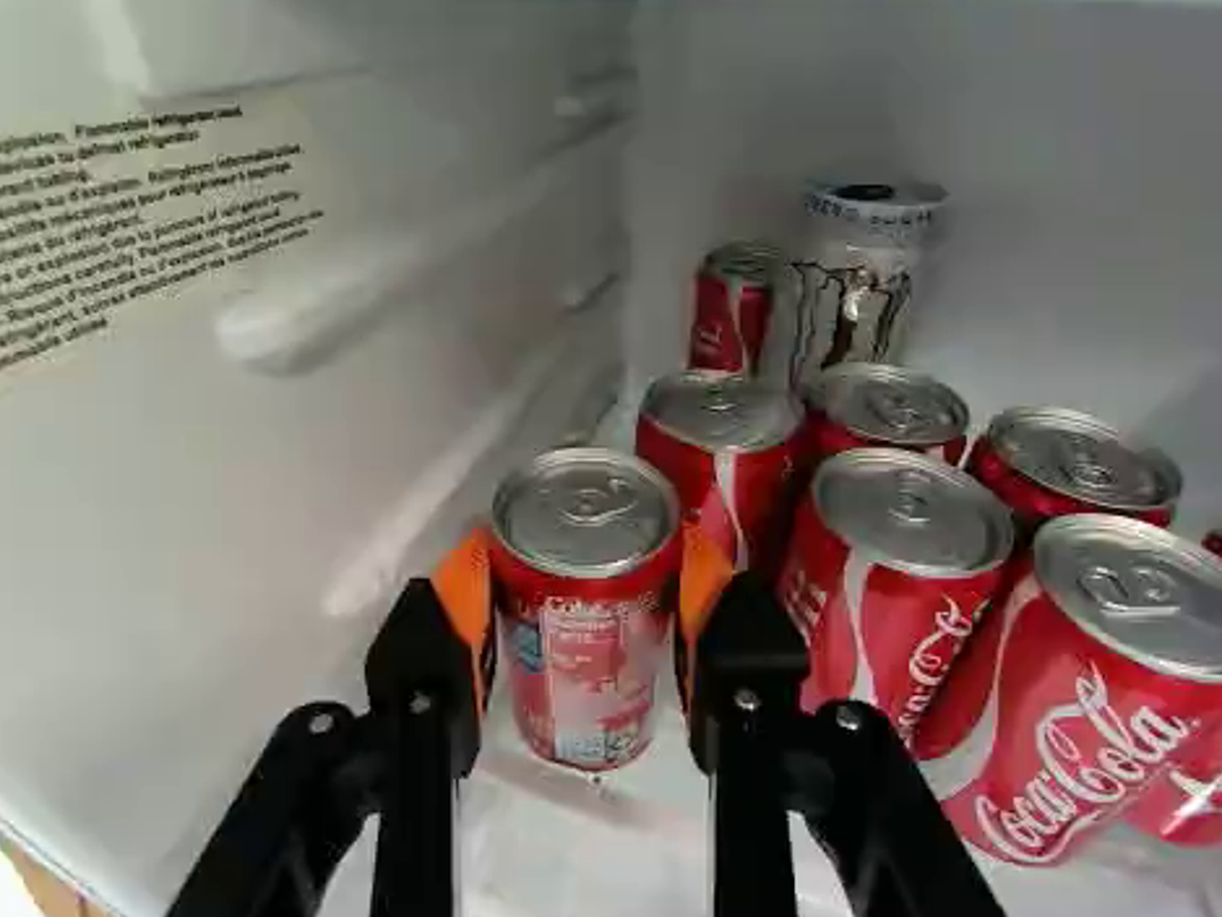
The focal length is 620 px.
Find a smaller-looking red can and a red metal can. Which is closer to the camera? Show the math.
Smaller-looking red can: pixel (900, 548), depth ≈ 16.5 cm
Red metal can: pixel (1132, 634), depth ≈ 14.4 cm
Depths: 14.4 < 16.5
Answer: red metal can
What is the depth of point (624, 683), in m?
0.181
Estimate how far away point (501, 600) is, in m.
0.172
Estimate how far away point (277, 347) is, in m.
0.137
